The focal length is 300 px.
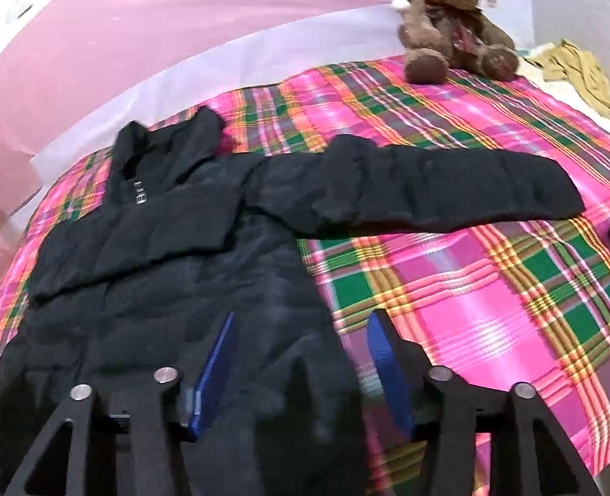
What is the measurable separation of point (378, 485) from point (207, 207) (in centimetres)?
32.0

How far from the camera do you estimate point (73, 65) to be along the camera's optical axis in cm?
59.6

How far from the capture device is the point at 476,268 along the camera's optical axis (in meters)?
0.255

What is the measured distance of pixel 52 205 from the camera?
0.629 m

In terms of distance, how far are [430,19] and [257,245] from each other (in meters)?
0.731

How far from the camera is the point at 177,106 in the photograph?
79.4 cm

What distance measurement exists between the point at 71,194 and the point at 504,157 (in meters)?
0.966

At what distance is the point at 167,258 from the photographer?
0.317m

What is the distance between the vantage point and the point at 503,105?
0.483 metres

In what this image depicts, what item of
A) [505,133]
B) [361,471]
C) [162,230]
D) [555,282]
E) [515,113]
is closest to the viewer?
[361,471]

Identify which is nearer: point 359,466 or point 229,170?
point 359,466

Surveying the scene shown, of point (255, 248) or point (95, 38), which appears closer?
point (255, 248)

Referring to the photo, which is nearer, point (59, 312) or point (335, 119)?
point (59, 312)

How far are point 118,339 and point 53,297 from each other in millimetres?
192

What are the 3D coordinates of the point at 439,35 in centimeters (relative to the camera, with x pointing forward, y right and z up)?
(52.3, 32.0, 49.7)

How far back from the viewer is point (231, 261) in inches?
11.81

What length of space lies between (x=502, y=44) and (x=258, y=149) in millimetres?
691

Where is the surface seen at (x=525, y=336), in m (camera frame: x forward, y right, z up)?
(0.193, 0.183, -0.075)

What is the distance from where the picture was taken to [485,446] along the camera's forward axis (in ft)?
0.487

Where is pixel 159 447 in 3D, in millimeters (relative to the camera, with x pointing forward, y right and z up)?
(50, -32, -45)

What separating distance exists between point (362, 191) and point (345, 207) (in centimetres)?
2.6

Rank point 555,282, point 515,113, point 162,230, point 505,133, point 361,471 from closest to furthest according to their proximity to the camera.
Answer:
point 361,471 < point 555,282 < point 162,230 < point 505,133 < point 515,113

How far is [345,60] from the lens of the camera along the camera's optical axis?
2.547 feet
